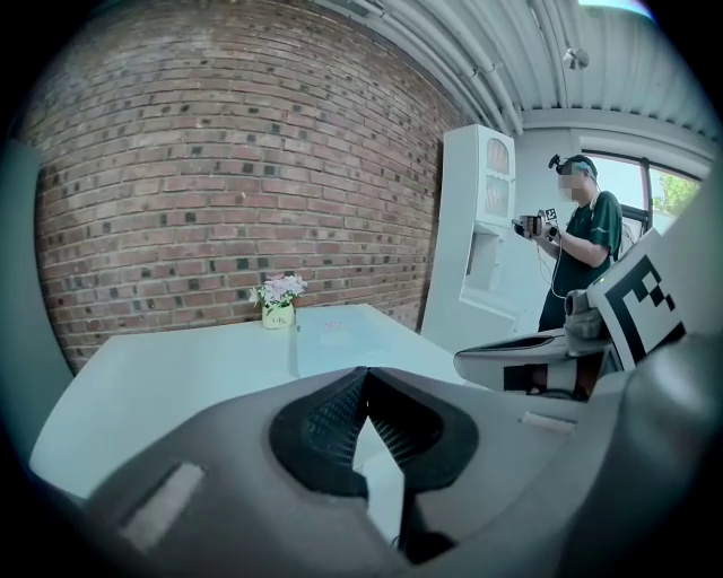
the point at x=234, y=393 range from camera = 29.4 cm
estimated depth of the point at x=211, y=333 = 47.9 cm
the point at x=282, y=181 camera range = 55.1 cm
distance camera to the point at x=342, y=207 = 72.4 cm
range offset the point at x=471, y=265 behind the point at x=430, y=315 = 34.3 cm
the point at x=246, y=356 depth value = 42.0 cm
